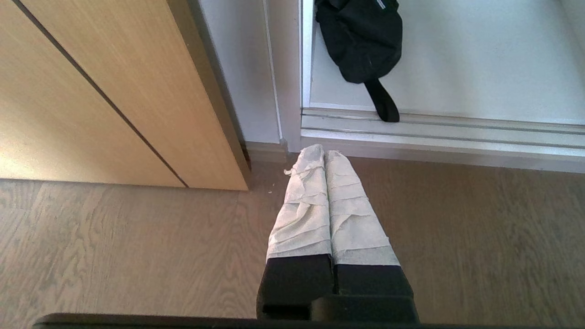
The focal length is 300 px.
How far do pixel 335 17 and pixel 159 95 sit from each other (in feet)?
1.34

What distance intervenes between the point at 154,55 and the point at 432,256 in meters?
0.66

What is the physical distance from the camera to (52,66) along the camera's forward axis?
35.7cm

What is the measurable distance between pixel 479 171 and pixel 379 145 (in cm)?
26.9

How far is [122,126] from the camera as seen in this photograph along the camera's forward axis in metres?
0.47

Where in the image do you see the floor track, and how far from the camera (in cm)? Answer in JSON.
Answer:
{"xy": [438, 132], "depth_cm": 71.9}

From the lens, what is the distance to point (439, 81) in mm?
780

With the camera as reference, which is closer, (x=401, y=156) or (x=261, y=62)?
(x=261, y=62)

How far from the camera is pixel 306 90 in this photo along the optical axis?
720mm

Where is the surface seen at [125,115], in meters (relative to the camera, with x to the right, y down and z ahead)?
(-0.255, -0.080, 0.444)

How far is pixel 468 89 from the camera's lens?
767 mm

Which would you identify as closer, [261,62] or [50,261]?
[261,62]

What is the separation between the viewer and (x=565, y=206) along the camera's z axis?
2.307 feet

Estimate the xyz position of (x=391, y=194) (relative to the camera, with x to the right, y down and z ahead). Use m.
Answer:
(0.239, 0.063, 0.725)

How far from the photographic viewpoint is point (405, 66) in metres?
0.80

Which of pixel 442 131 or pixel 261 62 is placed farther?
pixel 442 131

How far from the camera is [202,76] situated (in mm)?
369

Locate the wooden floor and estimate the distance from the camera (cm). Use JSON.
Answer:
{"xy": [136, 237], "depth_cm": 67.9}

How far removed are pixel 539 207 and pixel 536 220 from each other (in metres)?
0.04
